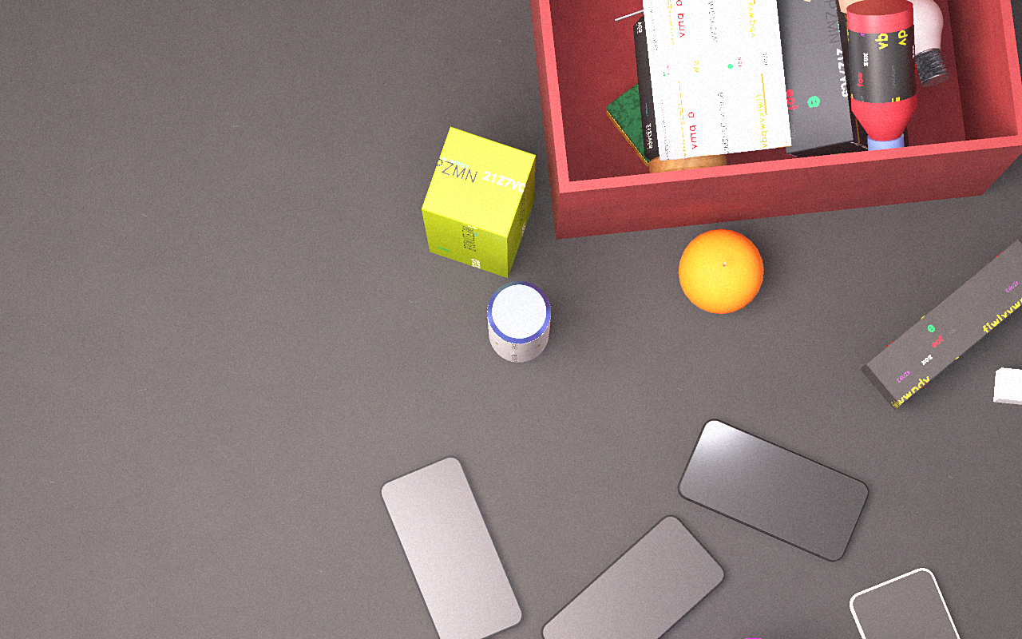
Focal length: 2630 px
What is the depth value of the phone @ 642,589? No need to be exact.

2.3 meters

How long would a straight line from the phone @ 642,589 to the surface at 608,347 be? No need to be exact.

0.2 meters

How much distance separates the camera from the box @ 479,201? No need to be exact.

2.1 meters

How far from the camera would you say the surface at 738,386 is? No need to be exact.

2.3 meters

How long would a straight line from the box @ 479,201 to the surface at 921,255 be? No need to be exact.

0.4 meters

does the surface at 921,255 sit further than 3 meters away from the lens

No

